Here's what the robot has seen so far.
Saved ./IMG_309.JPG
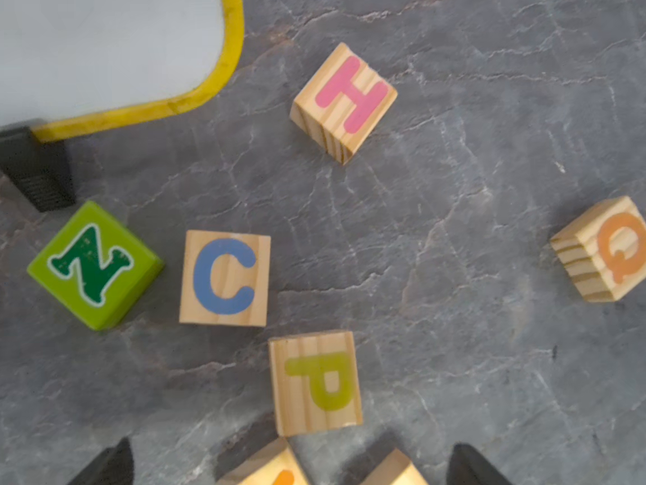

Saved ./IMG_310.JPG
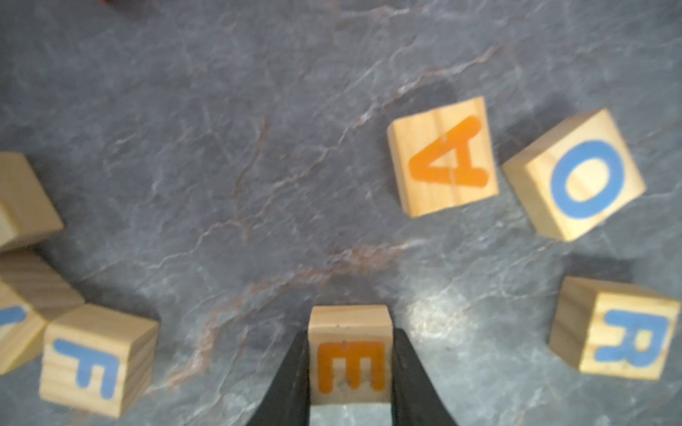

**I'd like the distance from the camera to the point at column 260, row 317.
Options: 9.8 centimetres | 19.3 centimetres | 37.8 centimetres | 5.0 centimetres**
9.8 centimetres

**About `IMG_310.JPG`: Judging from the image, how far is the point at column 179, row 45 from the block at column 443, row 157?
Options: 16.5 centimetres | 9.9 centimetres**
9.9 centimetres

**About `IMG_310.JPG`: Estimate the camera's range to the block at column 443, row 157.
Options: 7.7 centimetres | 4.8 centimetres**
7.7 centimetres

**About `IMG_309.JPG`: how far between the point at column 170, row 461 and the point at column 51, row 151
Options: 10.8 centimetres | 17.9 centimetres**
10.8 centimetres

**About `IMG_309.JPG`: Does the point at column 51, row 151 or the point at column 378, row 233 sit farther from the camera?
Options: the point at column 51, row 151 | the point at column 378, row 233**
the point at column 378, row 233

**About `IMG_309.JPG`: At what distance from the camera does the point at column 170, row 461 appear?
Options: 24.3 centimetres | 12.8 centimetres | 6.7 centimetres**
12.8 centimetres

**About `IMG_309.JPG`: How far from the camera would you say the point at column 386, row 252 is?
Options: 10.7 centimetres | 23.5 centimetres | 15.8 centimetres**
15.8 centimetres

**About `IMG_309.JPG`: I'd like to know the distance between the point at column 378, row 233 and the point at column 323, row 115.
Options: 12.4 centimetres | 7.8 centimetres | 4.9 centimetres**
4.9 centimetres

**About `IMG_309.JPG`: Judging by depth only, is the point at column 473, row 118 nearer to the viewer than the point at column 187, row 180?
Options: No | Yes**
No

